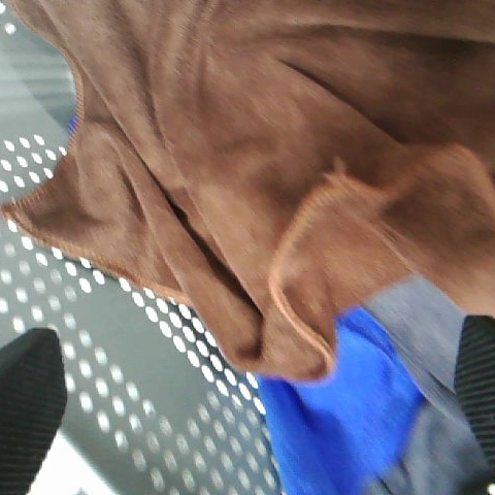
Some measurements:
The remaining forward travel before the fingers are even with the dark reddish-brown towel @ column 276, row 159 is 114 millimetres.
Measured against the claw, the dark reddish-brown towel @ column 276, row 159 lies right.
